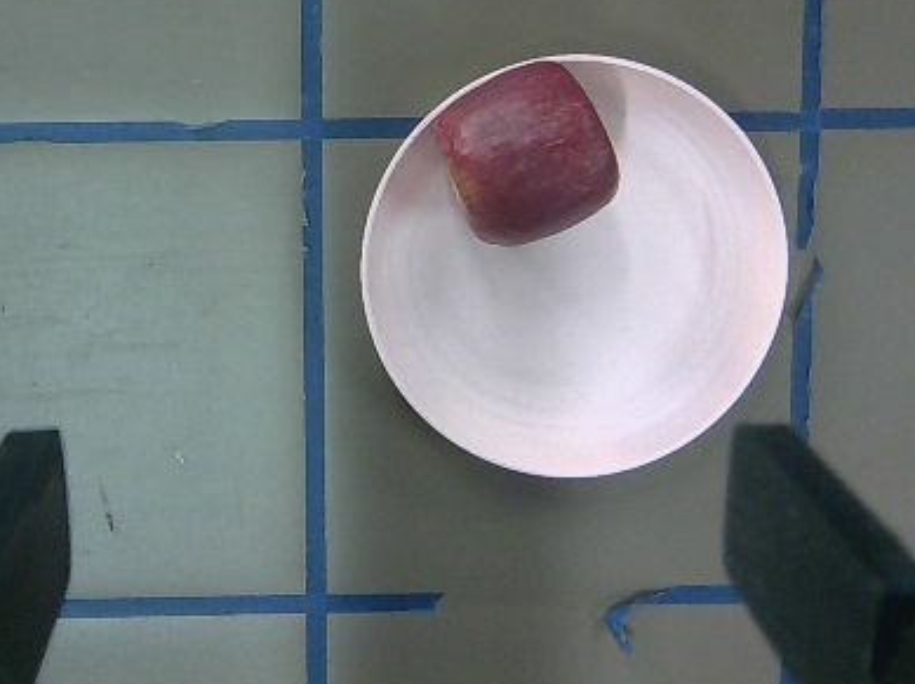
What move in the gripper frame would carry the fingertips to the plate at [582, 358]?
In the gripper's frame, the offset from the fingertips to the plate at [582, 358] is 10.9 cm to the right, 11.9 cm down and 35.9 cm forward.
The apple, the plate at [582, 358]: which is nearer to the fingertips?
Of the apple and the plate, the one the claw is nearest to is the apple.
